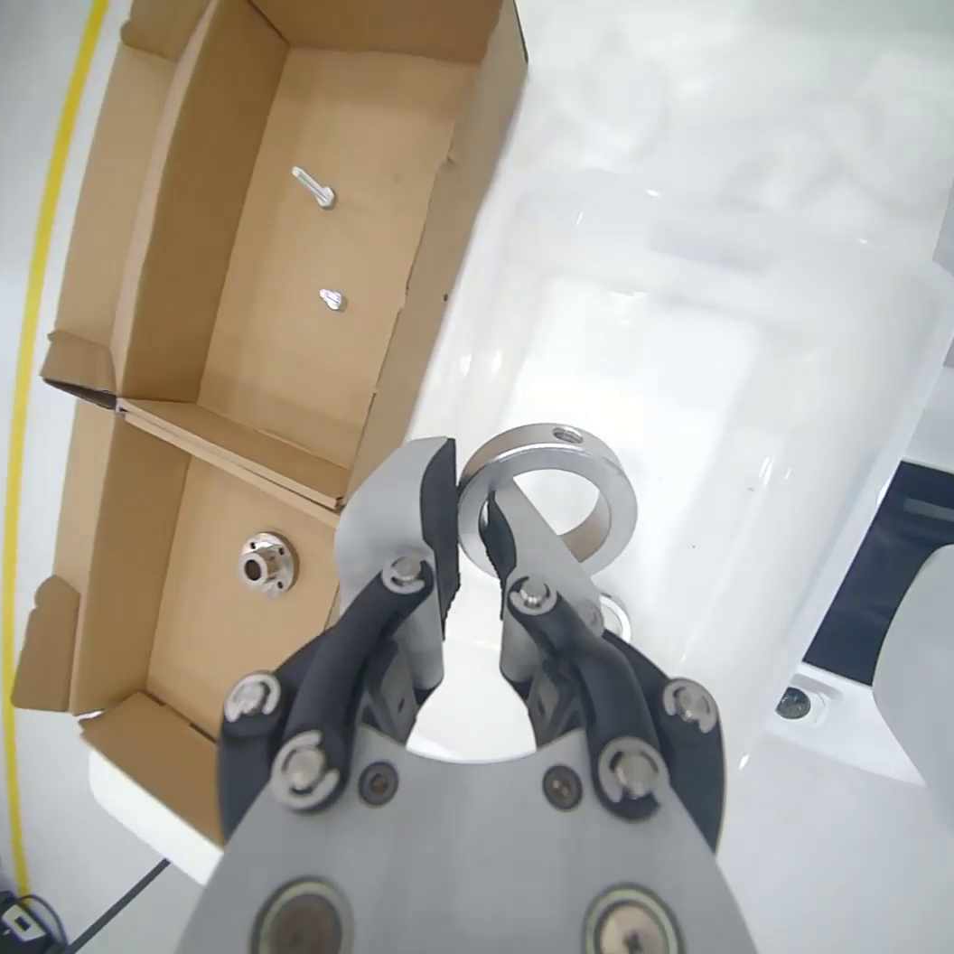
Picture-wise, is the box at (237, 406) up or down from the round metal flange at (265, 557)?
up
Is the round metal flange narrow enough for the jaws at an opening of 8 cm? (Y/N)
Y.
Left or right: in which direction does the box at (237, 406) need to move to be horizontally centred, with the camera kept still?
right
